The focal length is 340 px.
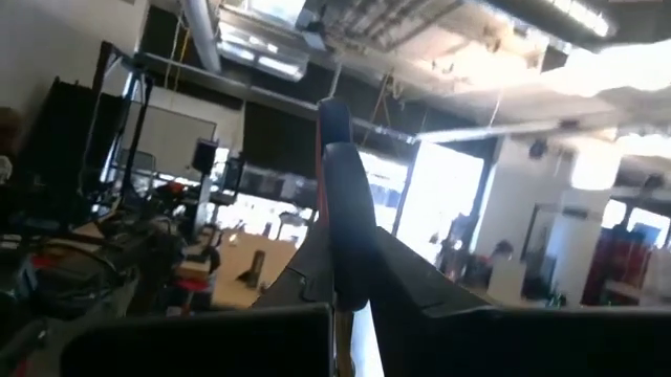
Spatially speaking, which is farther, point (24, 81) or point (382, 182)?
point (382, 182)

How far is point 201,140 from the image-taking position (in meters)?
3.376

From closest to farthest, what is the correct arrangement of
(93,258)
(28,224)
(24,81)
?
(93,258), (28,224), (24,81)

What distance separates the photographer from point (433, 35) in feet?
10.902

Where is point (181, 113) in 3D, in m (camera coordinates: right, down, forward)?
(-1.977, -0.939, 4.431)

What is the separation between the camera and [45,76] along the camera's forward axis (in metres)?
3.546

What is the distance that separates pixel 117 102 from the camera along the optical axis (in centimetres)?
249.1

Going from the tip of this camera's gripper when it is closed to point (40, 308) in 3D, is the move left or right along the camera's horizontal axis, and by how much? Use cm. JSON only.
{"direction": "left", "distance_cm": 35.3}

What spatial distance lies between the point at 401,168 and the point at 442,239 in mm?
1107

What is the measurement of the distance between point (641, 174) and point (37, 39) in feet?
21.190

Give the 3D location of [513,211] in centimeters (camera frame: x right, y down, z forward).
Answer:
(207.0, 29.0, 395.3)

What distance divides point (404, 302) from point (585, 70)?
3366 millimetres

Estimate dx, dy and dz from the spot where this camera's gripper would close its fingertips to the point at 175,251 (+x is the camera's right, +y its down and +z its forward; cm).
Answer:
(-32.1, 11.0, 55.9)

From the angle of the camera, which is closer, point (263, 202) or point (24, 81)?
point (24, 81)

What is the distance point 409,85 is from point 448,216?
5.820 feet

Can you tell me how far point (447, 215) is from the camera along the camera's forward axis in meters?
4.539

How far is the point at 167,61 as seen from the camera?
4648 mm

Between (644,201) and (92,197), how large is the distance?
16.539 ft

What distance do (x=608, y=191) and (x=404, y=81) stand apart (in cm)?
257.3

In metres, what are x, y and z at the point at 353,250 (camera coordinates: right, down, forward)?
(0.005, 0.017, 0.088)

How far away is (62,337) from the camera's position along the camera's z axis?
0.441 meters

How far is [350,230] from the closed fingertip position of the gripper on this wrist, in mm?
23

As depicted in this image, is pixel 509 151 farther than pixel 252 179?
No

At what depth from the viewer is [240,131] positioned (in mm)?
4792

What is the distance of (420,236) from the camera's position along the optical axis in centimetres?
454.4

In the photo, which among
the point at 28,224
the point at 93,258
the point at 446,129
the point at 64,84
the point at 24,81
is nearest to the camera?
the point at 93,258

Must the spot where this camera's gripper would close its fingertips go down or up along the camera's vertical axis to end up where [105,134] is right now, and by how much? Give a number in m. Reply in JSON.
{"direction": "up", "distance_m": 0.384}
